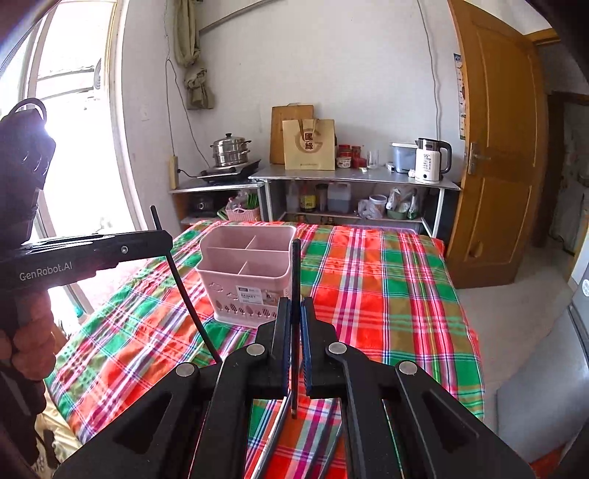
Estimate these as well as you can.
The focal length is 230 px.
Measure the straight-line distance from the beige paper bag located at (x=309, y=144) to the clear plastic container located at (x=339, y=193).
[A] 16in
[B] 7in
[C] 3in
[A] 16in
